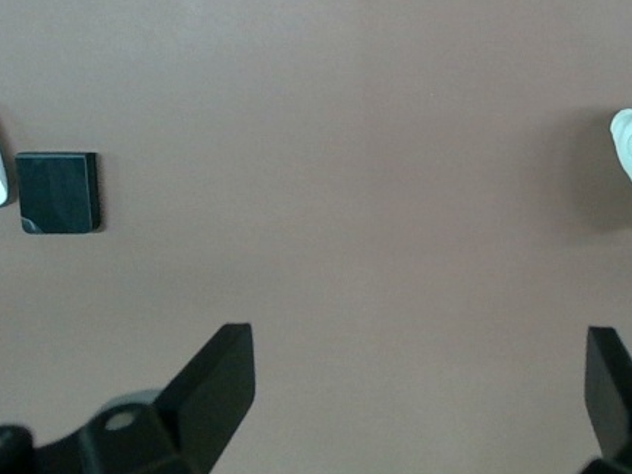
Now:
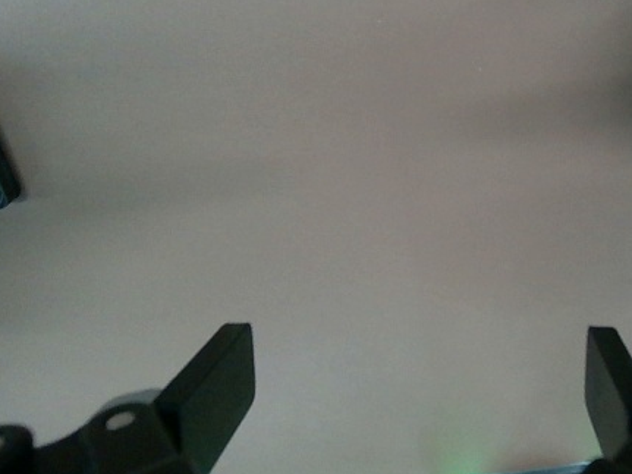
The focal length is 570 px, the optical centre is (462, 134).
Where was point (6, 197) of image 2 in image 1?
[91, 226]
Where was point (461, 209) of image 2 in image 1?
[418, 271]
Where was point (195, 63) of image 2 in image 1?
[242, 142]
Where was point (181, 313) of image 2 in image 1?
[191, 341]
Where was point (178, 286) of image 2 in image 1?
[194, 317]
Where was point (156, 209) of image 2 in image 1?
[192, 249]
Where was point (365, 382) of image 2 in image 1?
[329, 427]
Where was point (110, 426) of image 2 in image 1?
on the gripper
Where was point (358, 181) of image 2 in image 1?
[343, 240]
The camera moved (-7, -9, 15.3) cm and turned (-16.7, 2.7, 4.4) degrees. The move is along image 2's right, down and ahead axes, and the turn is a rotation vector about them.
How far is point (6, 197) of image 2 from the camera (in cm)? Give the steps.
Same point in image 1: (91, 226)
Lens distortion: too large to triangulate
Estimated depth ~ 41.6 cm
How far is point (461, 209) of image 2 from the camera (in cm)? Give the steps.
Same point in image 1: (418, 271)
Lens distortion: small
Corrected for the turn = (418, 271) rotated by (16.7, -2.7, -4.4) degrees = (396, 107)
Shift in y = 107 - 209 = -102 px
Pixels from centre = 107 - 134 = -27 px
Depth = (focal length * move down - pixels from centre * move ahead) / shift = (570 * (-9) - (-27) * 15.3) / (-102) = (-5130 - (-413.1)) / (-102) = -4716.9 / (-102) = 46.2 cm
